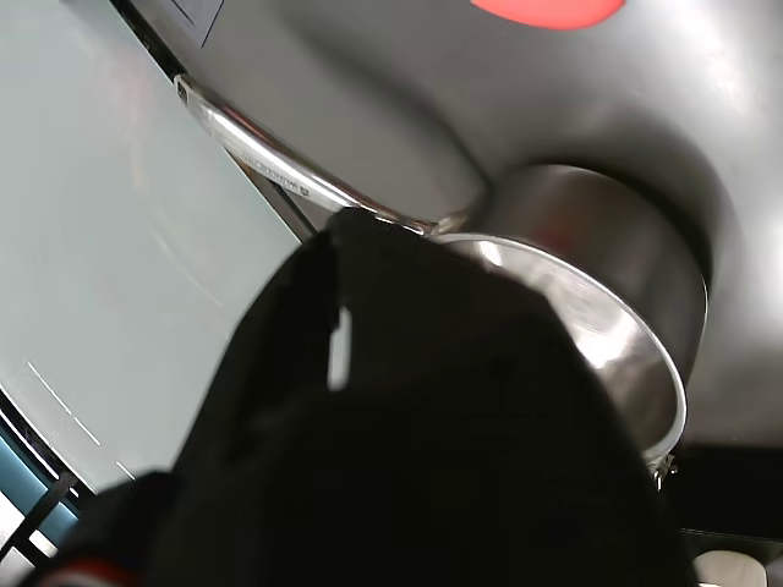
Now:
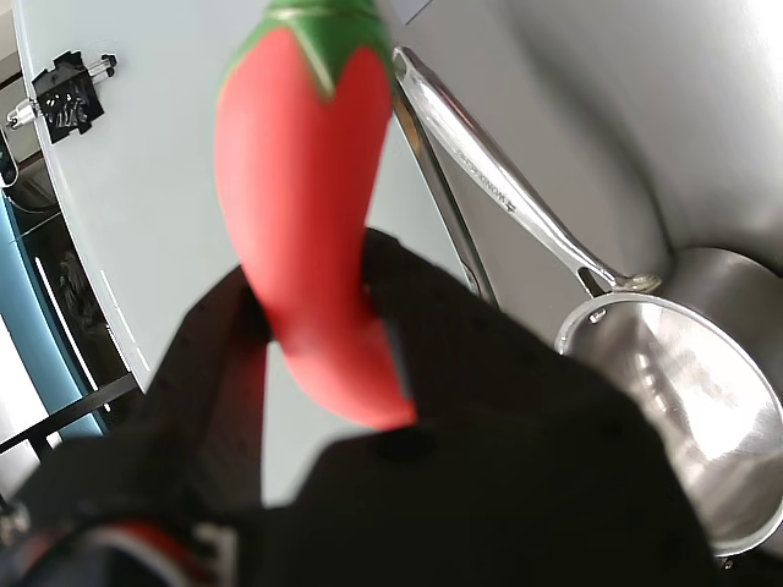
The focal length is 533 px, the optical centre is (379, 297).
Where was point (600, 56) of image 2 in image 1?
[364, 22]
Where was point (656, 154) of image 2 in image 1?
[443, 96]
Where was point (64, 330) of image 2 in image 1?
[11, 429]
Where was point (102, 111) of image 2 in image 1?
out of view
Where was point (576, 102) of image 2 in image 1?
[357, 72]
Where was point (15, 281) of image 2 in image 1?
out of view
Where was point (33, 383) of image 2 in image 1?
[0, 489]
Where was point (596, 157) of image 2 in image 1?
[391, 117]
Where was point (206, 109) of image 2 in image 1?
[44, 185]
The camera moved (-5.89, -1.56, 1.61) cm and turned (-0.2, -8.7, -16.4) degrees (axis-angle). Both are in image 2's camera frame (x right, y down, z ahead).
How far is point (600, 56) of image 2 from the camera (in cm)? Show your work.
Match in image 1: (364, 22)
Lens distortion: too large to triangulate
Estimated depth ≈ 30.7 cm
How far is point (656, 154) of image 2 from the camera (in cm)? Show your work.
Match in image 1: (443, 96)
Lens distortion: too large to triangulate
Estimated depth ≈ 30.9 cm
